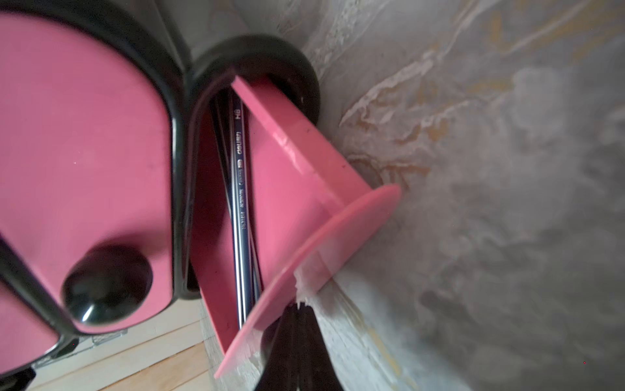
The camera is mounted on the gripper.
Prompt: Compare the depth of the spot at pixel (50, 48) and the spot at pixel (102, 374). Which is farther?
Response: the spot at pixel (102, 374)

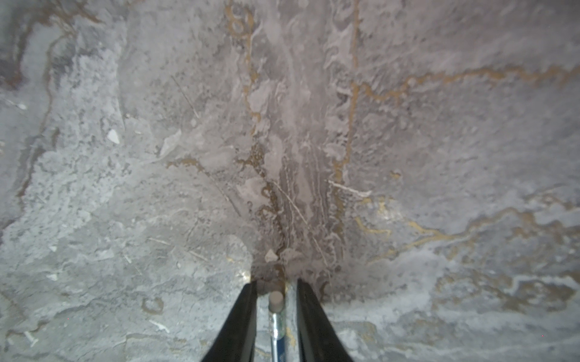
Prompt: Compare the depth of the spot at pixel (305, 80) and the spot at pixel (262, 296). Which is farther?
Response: the spot at pixel (262, 296)

